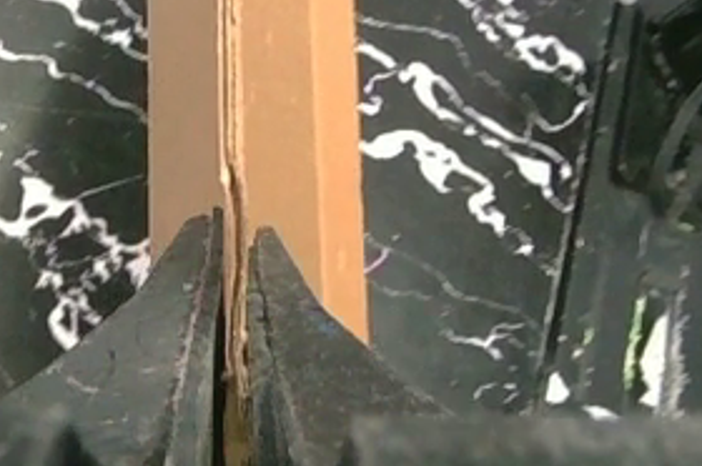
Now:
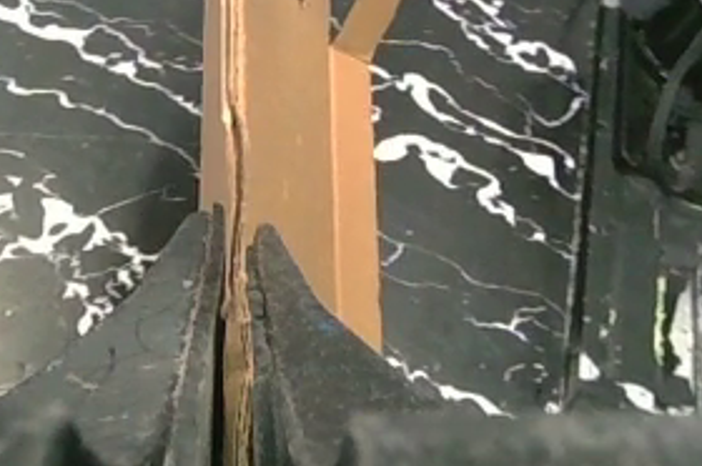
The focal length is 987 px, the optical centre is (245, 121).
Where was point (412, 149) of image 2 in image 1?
[408, 146]
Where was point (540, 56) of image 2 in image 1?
[549, 53]
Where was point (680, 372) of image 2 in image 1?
[647, 399]
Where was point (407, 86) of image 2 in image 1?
[410, 77]
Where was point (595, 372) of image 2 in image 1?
[564, 394]
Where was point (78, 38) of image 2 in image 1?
[74, 0]
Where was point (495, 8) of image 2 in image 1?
out of view
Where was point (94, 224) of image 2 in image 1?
[73, 208]
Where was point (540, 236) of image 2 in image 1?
[526, 249]
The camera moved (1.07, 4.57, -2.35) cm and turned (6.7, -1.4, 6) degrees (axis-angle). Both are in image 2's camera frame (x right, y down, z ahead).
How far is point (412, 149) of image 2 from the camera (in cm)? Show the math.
In image 1: (408, 146)
Lens distortion: small
Corrected for the turn = (408, 146) rotated by (-6.7, 1.4, -6) degrees = (442, 244)
Parallax in y = 244 - 149 = 95 px
Pixels from centre = 244 - 121 = 123 px
Depth = (focal length × move down - pixels from centre × move ahead) / parallax = (987 × 4.57 - 123 × (-2.35)) / 95 = (4510.59 - (-289.05)) / 95 = 4799.64 / 95 = 50.5 cm
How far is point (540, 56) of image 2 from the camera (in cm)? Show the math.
In image 1: (549, 53)
Lens distortion: small
Corrected for the turn = (549, 53) rotated by (-6.7, 1.4, -6) degrees = (572, 135)
Parallax in y = 135 - 56 = 79 px
Pixels from centre = 135 - 121 = 14 px
Depth = (focal length × move down - pixels from centre × move ahead) / parallax = (987 × 4.57 - 14 × (-2.35)) / 79 = (4510.59 - (-32.9)) / 79 = 4543.49 / 79 = 57.5 cm
